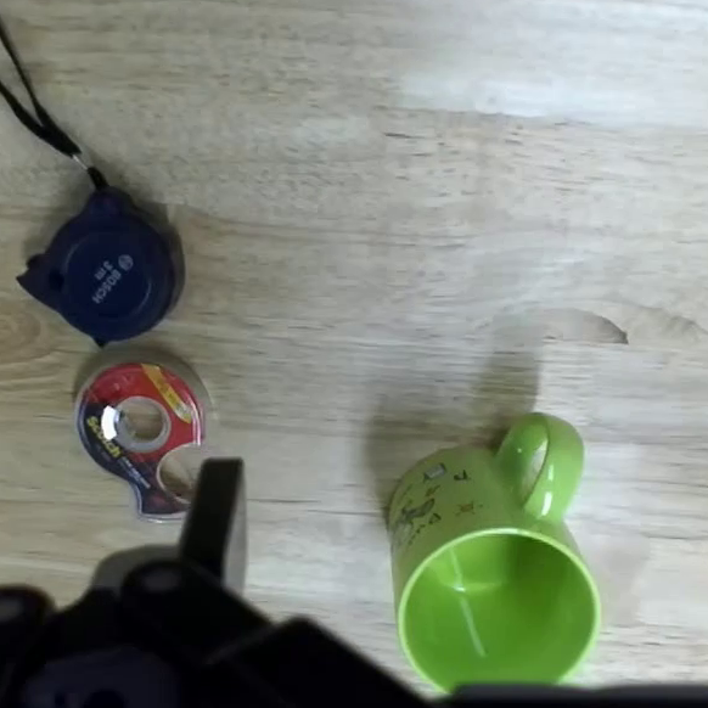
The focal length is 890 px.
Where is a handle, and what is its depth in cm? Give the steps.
Location: (537, 432)
Opposite edges: (522, 501), (561, 421)
Span in the image = √((561 - 522)² + (501 - 421)²) = 89 px
True span ≈ 3.9 cm
Depth = focal length × true span / span in the image = 890 × 3.9 / 89 = 39.0 cm
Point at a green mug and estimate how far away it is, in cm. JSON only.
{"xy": [493, 580], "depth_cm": 46.6}
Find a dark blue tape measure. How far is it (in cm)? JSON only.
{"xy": [104, 276], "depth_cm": 39.8}
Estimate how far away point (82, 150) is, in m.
0.41
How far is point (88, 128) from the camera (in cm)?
41.2
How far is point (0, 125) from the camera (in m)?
0.41
